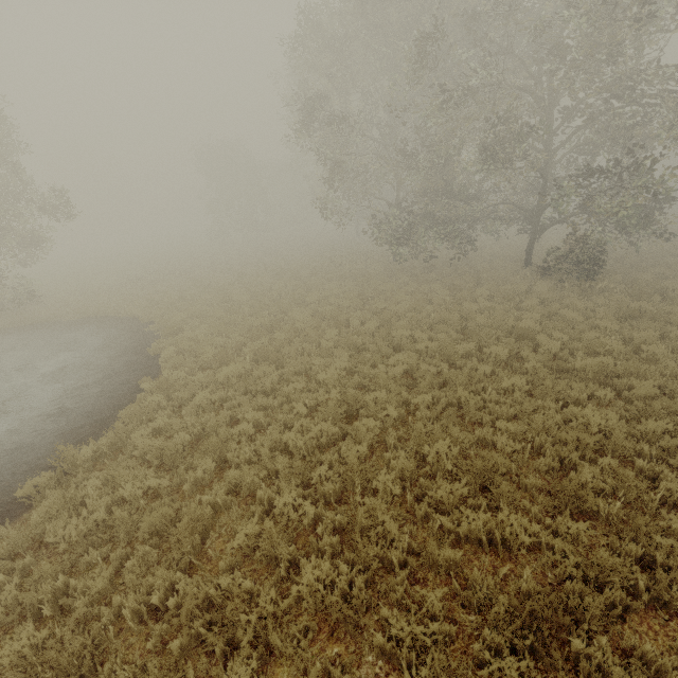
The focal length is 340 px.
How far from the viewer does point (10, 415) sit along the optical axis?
9562 millimetres

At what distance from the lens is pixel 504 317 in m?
12.4

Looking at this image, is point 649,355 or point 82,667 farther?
point 649,355

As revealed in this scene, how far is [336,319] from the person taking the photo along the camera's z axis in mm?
14000

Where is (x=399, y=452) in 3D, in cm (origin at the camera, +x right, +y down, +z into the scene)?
(117, 218, 649)

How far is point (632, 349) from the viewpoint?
31.7ft

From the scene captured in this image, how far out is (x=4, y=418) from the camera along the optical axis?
371 inches

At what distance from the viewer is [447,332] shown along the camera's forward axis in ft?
39.4

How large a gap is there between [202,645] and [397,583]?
93.3 inches

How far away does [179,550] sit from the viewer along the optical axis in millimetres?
4918

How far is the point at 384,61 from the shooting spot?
59.9ft

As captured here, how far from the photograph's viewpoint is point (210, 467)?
6566mm

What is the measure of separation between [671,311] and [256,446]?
47.9 ft

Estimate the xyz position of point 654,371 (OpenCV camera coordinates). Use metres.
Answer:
(7.90, 0.81, 8.50)

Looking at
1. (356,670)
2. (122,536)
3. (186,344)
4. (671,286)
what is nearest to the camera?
(356,670)

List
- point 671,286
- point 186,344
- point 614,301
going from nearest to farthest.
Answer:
point 186,344, point 614,301, point 671,286

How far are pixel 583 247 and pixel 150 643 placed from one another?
19.5 metres

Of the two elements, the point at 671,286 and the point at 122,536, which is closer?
the point at 122,536
